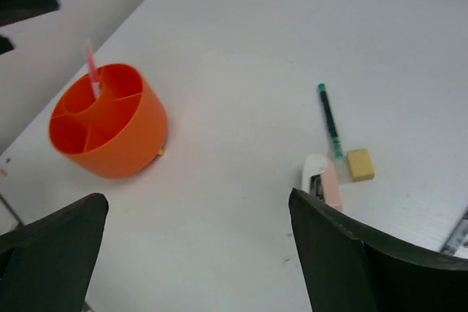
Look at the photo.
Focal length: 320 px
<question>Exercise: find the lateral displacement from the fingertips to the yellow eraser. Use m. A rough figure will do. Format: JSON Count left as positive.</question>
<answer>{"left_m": -0.17}</answer>
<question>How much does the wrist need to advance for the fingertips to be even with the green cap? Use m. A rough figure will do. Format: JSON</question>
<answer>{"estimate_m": 0.25}</answer>
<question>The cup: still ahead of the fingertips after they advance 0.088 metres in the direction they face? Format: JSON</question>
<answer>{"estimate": true}</answer>
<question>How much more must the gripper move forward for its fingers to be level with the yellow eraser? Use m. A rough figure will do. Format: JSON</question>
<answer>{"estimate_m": 0.13}</answer>
